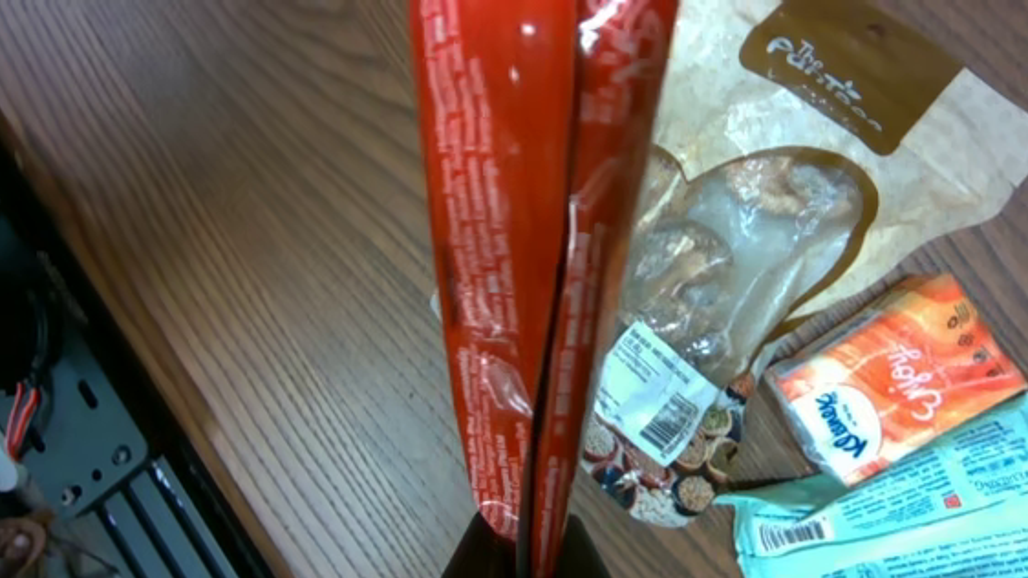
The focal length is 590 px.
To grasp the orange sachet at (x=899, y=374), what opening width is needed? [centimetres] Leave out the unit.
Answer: 5.1
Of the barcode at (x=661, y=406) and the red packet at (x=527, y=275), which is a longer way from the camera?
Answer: barcode
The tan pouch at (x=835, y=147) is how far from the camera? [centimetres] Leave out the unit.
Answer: 22.0
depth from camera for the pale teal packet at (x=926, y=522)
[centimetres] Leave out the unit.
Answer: 22.4
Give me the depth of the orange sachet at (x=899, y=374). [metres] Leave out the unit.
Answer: 0.221
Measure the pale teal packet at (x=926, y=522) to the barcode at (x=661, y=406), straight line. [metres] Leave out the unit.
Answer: 0.109
